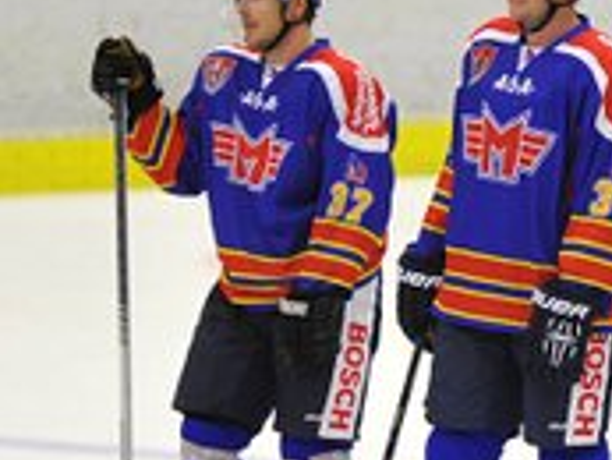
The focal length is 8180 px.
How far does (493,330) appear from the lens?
16138mm

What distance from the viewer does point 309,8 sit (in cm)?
1677

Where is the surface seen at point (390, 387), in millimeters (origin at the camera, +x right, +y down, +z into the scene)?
(251, 465, 24194)

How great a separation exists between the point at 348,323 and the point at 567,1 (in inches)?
34.6

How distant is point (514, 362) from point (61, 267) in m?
12.7

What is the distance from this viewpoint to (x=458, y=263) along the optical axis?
16205mm

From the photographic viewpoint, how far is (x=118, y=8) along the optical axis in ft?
108

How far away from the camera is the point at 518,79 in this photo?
16.1m

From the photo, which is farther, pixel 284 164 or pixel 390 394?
pixel 390 394

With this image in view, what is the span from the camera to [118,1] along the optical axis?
33012 mm

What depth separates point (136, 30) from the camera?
3313cm

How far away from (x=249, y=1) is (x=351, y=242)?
21.2 inches

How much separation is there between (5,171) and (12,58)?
0.51m

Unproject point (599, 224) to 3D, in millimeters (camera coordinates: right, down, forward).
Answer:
(571, -10, 15906)

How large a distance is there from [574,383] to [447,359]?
360 mm

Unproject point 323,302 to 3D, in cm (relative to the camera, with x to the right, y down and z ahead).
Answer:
(4, 15, 1654)

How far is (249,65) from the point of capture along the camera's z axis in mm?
16744

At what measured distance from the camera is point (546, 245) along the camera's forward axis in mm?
16073

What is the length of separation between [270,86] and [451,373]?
2.63ft
